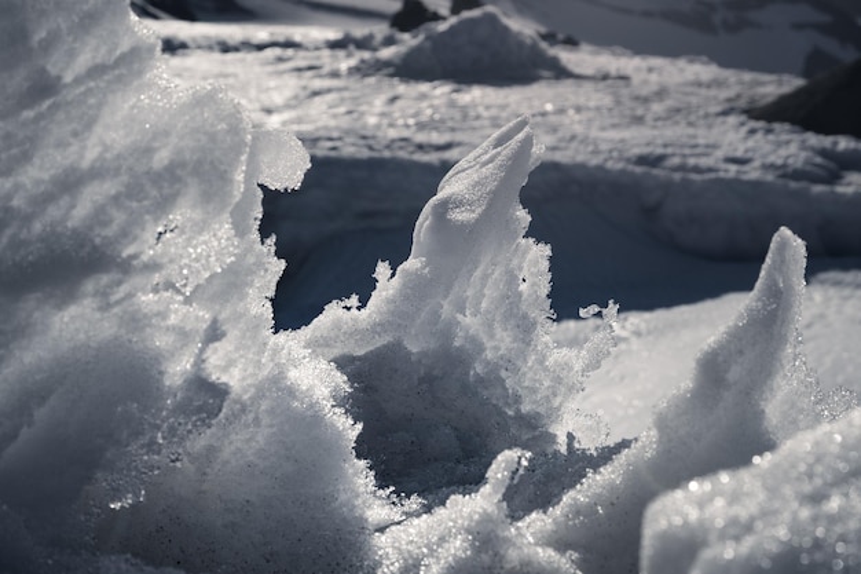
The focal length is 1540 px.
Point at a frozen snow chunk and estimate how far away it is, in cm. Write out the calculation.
Location: (460, 333)
Endpoints: (424, 490), (509, 124)
Apparent size = √((509 - 424)² + (490 - 124)²) = 376 px
Real size ≈ 20.0 cm
Distance = focal length × real size / apparent size = 1540 × 20.0 / 376 = 81.9 cm
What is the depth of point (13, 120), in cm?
65.2
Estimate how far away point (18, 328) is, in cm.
63.6
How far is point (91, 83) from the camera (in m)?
0.660
